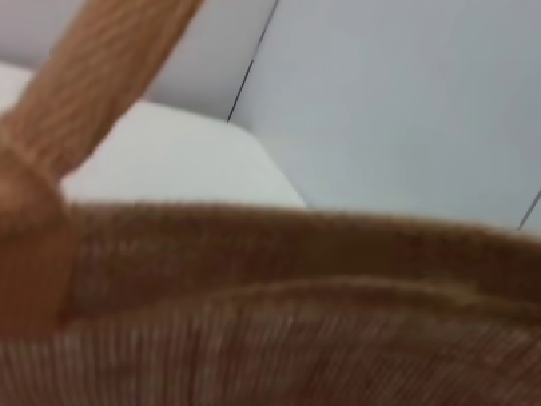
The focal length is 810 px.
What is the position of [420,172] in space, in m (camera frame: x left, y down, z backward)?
(-0.112, -0.023, -0.603)

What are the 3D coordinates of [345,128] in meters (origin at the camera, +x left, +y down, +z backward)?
(-0.066, -0.065, -0.709)

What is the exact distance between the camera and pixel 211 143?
0.80 metres

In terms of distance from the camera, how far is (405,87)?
639 millimetres

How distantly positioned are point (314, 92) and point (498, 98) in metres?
0.26

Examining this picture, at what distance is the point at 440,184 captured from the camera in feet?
1.90

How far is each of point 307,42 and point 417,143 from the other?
0.751 ft

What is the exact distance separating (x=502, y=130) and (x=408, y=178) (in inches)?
3.96

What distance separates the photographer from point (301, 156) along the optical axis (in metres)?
0.77

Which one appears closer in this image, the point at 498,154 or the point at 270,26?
the point at 498,154

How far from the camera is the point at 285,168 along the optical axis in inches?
31.24

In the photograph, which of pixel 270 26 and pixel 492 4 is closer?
pixel 492 4

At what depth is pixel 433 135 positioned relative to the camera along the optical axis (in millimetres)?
597

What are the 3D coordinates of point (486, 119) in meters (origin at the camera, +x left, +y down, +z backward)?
(-0.148, -0.057, -0.547)

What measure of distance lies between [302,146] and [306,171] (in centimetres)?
3.1

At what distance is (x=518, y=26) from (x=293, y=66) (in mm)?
319

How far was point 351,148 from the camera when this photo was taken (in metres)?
0.69

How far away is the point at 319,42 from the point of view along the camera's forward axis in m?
0.78

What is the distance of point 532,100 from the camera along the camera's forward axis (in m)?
0.51

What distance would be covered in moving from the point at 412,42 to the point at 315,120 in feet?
0.48
